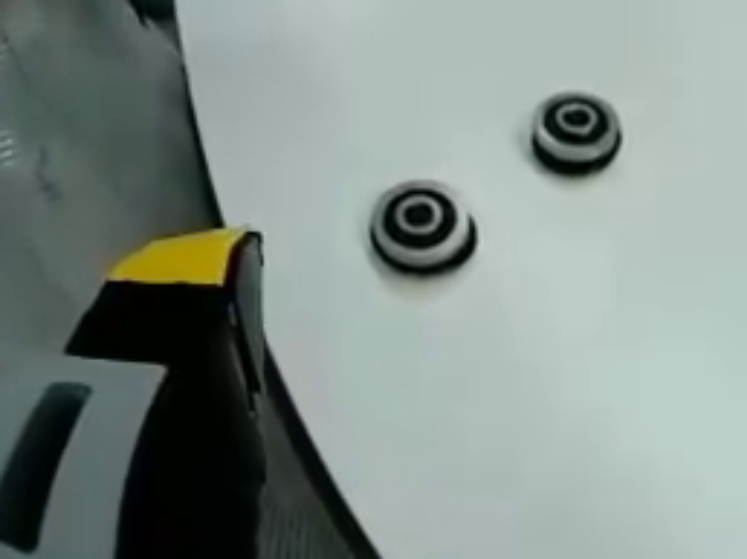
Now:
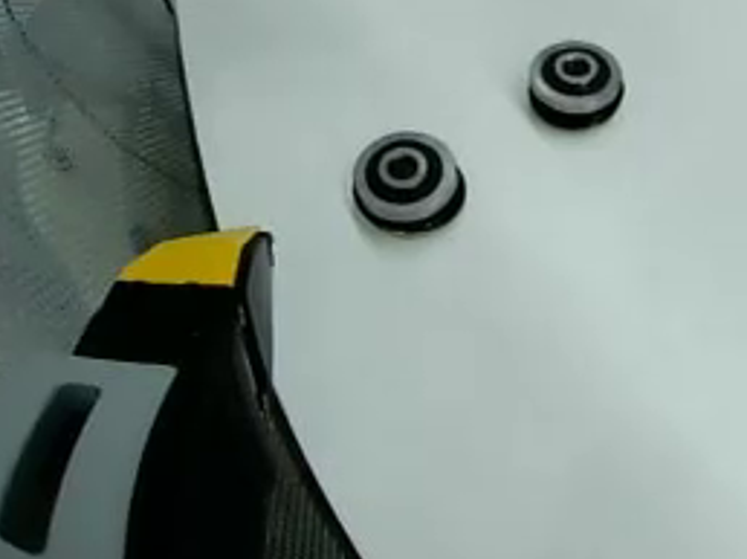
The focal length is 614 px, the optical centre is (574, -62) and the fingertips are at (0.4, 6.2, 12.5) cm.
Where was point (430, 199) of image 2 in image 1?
[445, 244]
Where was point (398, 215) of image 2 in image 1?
[414, 259]
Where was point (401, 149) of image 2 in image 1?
[416, 197]
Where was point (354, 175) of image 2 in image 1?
[372, 220]
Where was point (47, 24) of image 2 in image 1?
[45, 61]
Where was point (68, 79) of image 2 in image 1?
[69, 117]
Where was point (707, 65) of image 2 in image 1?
[700, 111]
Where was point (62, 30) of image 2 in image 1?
[60, 67]
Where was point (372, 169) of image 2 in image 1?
[389, 215]
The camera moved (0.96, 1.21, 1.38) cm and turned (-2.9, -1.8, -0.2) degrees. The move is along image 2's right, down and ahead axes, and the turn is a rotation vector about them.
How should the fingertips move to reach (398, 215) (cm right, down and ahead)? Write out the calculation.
Same point in image 1: (414, 259)
Lens distortion: significant, but it mostly cancels in the depth
Without the rotation = (414, 259) rotated by (2.9, 1.8, 0.2) degrees = (437, 218)
Disparity in x = 437 - 398 = 39 px
Pixels from centre = 437 - 574 = -137 px
Depth = (focal length * move right - pixels from centre * move ahead) / disparity = (614 * 0.96 - (-137) * 1.38) / 39 = (589.44 - (-189.06)) / 39 = 778.5 / 39 = 20.0 cm
Right of the camera: about -6.3 cm
Down from the camera: about 10.1 cm
From the fingertips = (right, down, depth) - fingertips = (-6.3, 10.1, 20.0) - (0.4, 6.2, 12.5) = (-6.7, 3.9, 7.5) cm
Would the fingertips close on that exact spot? no
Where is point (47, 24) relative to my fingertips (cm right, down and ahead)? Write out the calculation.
Same point in image 1: (45, 61)
Lens distortion: too large to triangulate
Estimated depth: about 20.4 cm
Right of the camera: about -24.3 cm
Down from the camera: about 3.9 cm
From the fingertips = (right, down, depth) - fingertips = (-24.3, 3.9, 20.4) - (0.4, 6.2, 12.5) = (-24.7, -2.3, 7.9) cm
Would the fingertips close on that exact spot? no
